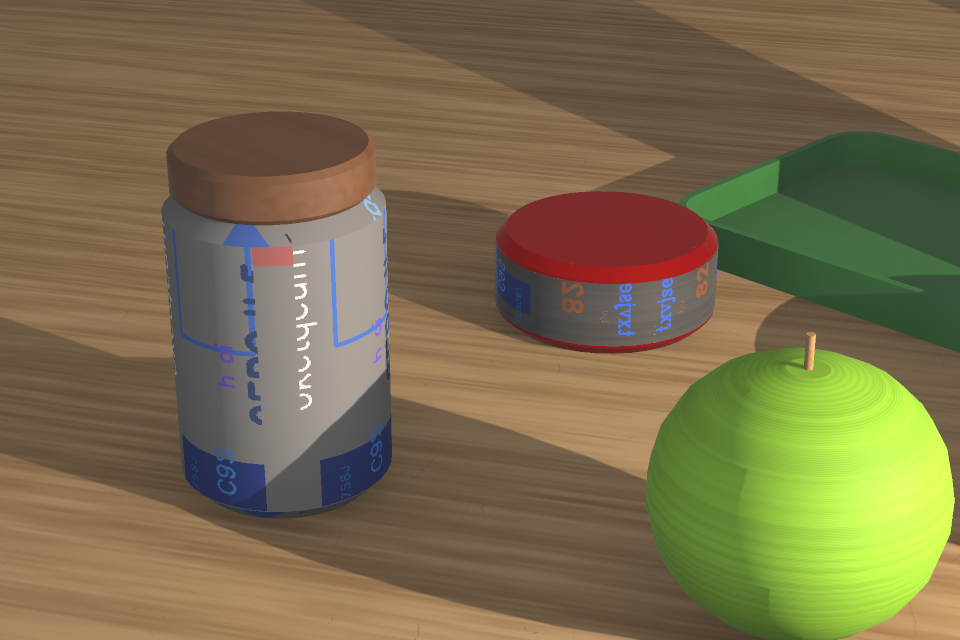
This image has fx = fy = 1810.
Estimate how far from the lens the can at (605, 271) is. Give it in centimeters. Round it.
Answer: 66
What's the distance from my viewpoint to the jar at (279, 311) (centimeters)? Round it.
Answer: 53
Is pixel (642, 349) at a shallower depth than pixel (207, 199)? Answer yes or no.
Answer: no
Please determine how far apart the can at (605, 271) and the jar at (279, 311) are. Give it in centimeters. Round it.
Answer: 17
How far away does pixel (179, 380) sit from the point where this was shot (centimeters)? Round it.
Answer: 56
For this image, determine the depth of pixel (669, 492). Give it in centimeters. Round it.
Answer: 48
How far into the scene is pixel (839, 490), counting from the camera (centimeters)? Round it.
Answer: 46
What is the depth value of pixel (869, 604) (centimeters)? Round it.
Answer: 47
